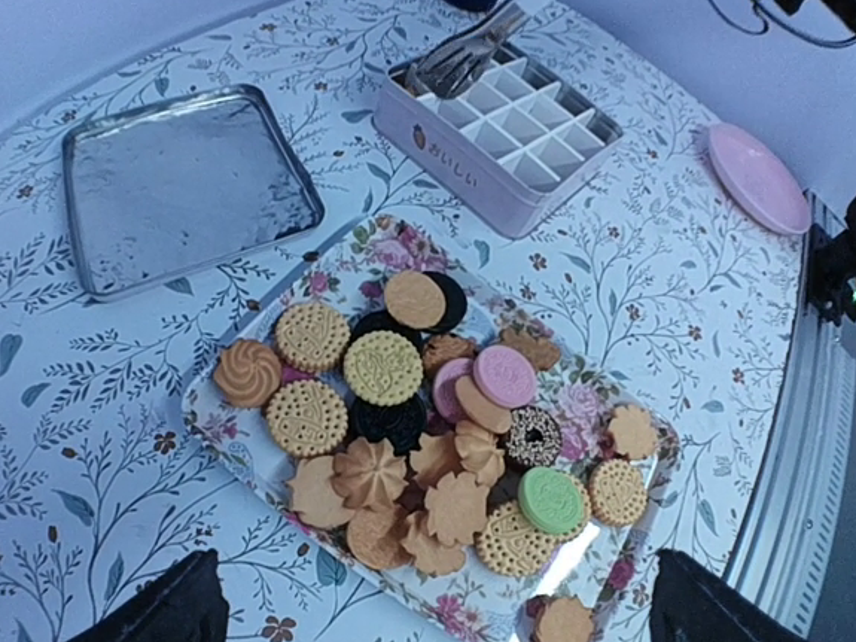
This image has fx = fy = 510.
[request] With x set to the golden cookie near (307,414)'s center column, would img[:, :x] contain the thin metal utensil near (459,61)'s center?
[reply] no
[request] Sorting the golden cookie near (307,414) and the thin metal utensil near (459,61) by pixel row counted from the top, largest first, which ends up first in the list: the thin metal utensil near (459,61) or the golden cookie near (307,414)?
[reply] the golden cookie
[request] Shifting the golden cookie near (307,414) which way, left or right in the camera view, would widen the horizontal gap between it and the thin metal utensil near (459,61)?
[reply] left
